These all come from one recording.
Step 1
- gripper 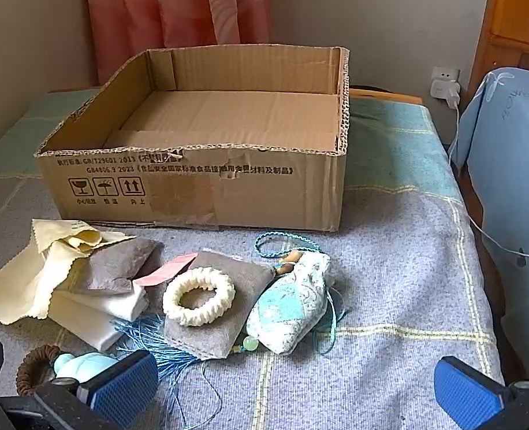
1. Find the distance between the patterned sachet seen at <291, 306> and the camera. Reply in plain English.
26.9 cm or so.
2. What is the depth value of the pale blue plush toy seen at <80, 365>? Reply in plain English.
It's 21.4 cm away.
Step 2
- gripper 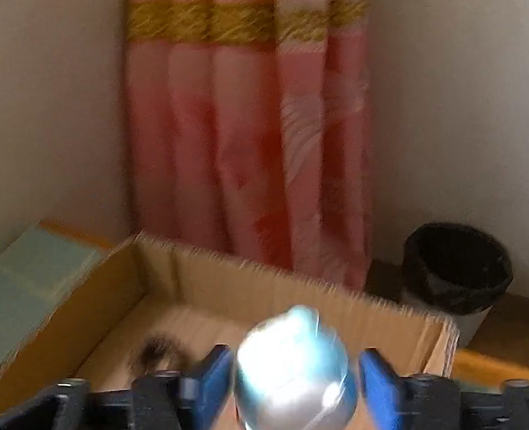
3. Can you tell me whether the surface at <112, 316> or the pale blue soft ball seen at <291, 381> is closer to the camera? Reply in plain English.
The nearer one is the pale blue soft ball seen at <291, 381>.
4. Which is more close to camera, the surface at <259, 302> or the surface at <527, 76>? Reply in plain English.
The surface at <259, 302>.
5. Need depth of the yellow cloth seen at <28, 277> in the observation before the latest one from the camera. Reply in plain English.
32.0 cm or so.
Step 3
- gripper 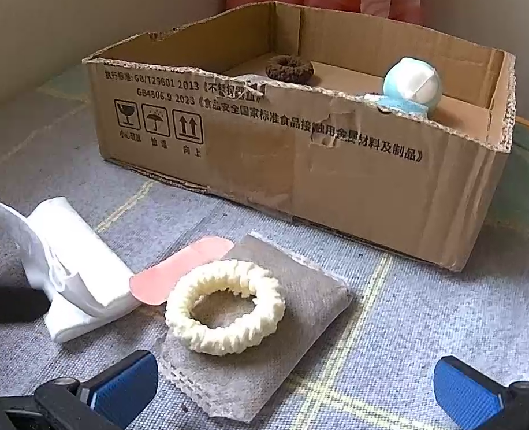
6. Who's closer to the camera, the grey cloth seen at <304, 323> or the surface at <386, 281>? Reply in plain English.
The grey cloth seen at <304, 323>, I think.
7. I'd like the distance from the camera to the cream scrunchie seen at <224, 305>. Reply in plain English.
About 17.6 cm.
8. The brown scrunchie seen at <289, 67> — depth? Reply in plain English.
36.5 cm.
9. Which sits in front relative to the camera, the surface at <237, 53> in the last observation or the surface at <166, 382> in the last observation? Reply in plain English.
The surface at <166, 382> in the last observation is closest.
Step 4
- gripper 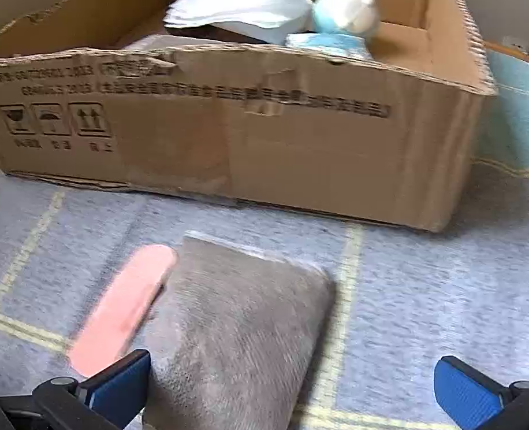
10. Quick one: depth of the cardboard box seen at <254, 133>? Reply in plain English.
Maybe 16.6 cm.
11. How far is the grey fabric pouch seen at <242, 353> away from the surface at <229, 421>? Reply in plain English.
I get 2.4 cm.
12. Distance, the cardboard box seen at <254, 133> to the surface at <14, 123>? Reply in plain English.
Best guess: 12.9 cm.
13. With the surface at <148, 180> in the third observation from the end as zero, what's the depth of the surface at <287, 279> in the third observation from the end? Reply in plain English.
That's about -38.1 cm.
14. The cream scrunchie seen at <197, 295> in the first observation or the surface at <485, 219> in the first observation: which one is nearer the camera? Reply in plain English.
The cream scrunchie seen at <197, 295> in the first observation is nearer the lens.
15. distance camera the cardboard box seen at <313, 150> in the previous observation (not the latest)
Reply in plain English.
The camera is 20.6 cm from the cardboard box seen at <313, 150> in the previous observation (not the latest).
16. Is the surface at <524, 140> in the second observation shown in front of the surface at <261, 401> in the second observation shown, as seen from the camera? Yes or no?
no
